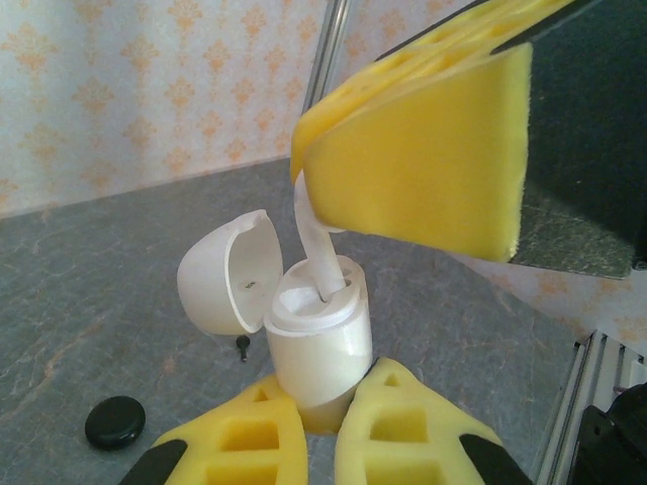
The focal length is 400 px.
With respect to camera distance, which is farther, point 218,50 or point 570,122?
point 218,50

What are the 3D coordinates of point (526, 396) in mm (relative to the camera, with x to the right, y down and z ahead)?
(282, 208, 536)

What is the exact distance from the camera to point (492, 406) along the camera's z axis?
0.506 meters

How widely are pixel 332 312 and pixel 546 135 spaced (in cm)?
4.6

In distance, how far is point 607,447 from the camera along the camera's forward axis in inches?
17.55

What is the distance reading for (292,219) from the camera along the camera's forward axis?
74.6 cm

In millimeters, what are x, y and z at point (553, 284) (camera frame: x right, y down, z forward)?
(437, 76, 734)

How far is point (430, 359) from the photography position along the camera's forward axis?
1.789 ft

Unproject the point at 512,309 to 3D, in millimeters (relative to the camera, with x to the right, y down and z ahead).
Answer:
(339, 116, 694)

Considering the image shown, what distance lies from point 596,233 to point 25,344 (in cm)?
50.5

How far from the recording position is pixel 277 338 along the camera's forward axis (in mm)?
74

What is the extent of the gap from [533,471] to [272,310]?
51.1 centimetres

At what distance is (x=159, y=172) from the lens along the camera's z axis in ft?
2.382

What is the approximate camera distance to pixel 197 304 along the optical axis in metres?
0.077

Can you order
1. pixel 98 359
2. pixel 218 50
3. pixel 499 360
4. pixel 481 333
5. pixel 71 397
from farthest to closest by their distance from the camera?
1. pixel 218 50
2. pixel 481 333
3. pixel 499 360
4. pixel 98 359
5. pixel 71 397

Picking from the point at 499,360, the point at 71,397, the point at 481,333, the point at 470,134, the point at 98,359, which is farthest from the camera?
the point at 481,333

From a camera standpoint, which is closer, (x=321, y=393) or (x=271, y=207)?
(x=321, y=393)

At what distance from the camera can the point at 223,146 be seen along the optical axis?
0.814 metres

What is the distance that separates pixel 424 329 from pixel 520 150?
56.3 centimetres

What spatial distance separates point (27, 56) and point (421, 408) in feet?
2.054

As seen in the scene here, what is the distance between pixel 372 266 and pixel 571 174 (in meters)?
0.628

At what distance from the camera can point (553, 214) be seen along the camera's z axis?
68mm

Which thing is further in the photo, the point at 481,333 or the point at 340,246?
the point at 340,246
